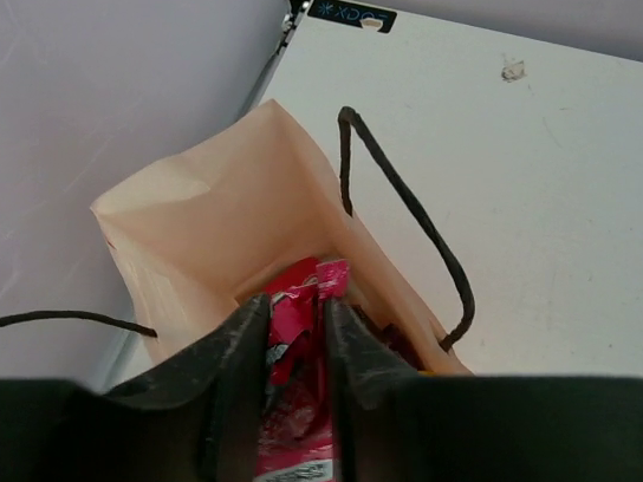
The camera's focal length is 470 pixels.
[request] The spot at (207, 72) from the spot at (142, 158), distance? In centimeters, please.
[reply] I get 13 cm.
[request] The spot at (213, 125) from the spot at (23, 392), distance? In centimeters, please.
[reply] I get 56 cm.
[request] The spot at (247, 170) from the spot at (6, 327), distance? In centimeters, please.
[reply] I get 27 cm.
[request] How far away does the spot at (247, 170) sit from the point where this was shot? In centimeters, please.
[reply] Roughly 27 cm.
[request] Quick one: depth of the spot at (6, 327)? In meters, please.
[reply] It's roughly 0.37 m from the lens.
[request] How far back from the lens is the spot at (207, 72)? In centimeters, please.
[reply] 52 cm from the camera.
